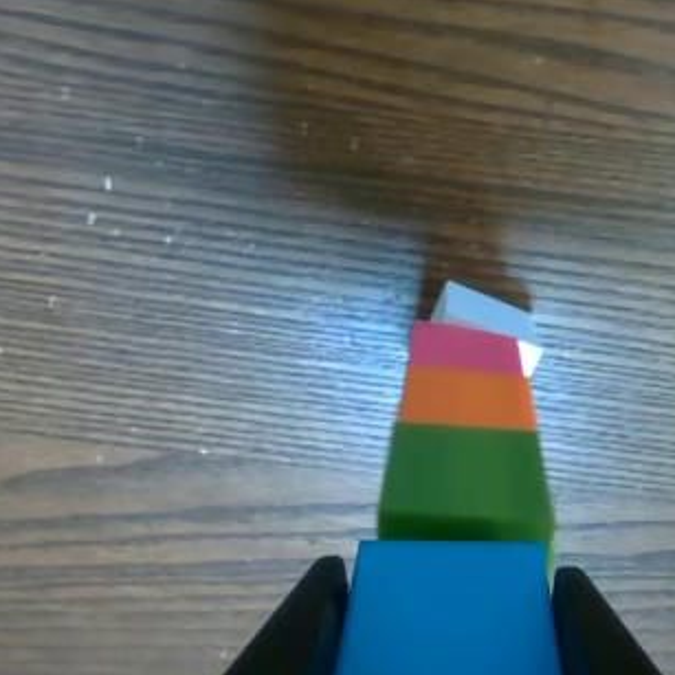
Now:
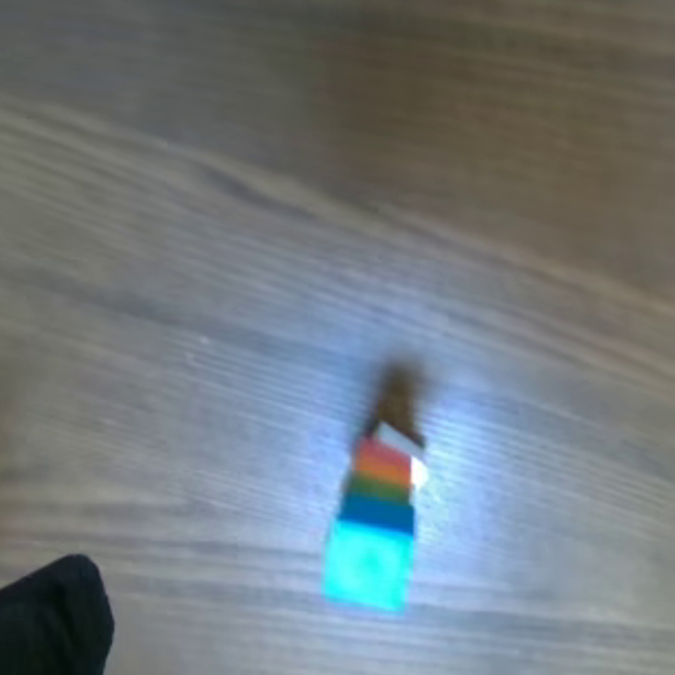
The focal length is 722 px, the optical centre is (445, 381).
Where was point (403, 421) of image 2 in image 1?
[487, 272]
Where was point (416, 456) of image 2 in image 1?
[520, 331]
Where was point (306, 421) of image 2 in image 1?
[319, 298]
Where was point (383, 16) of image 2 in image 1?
out of view
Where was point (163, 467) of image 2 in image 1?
[105, 406]
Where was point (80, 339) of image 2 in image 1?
out of view
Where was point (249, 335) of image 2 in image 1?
[182, 158]
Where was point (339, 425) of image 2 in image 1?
[378, 297]
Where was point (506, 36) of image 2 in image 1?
out of view
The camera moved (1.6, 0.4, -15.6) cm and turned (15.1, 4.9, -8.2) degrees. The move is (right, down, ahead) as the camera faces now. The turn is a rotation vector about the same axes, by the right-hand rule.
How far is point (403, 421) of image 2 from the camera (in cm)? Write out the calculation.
Same point in image 1: (487, 272)
Lens distortion: small
Without the rotation = (487, 272) rotated by (-15.1, -4.9, 8.2) degrees = (426, 466)
Disparity in y = 466 − 421 = 45 px
Pixels from centre = 466 − 381 = 85 px
Depth = (focal length × move down − pixels from centre × move ahead) ÷ disparity = (722 × 0.4 − 85 × (-15.6)) ÷ 45 = (288.8 − (-1326)) ÷ 45 = 1614.8 ÷ 45 = 35.9 cm
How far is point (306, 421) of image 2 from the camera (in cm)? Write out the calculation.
Same point in image 1: (319, 298)
Lens distortion: small
Without the rotation = (319, 298) rotated by (-15.1, -4.9, 8.2) degrees = (254, 467)
Disparity in x = 254 − 306 = -52 px
Pixels from centre = 254 − 445 = -191 px
Depth = (focal length × move right − pixels from centre × move ahead) ÷ disparity = (722 × 1.6 − (-191) × (-15.6)) ÷ (-52) = (1155.2 − 2979.6) ÷ (-52) = -1824.4 ÷ (-52) = 35.1 cm
